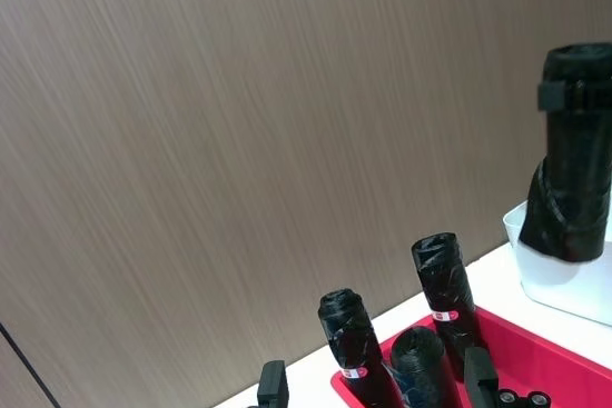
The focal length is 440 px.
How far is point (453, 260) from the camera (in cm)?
42.3
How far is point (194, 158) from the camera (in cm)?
50.3
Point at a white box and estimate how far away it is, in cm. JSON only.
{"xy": [601, 281], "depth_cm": 46.4}
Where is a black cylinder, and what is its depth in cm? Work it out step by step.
Pixel: (423, 399)
Edge pixels: (405, 407), (457, 391)
Apparent size = √((457 - 405)² + (407 - 391)²) = 54 px
Physical size ≈ 3.8 cm
Distance = focal length · physical size / apparent size = 440 · 3.8 / 54 = 31.0 cm
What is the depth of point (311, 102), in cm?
55.2
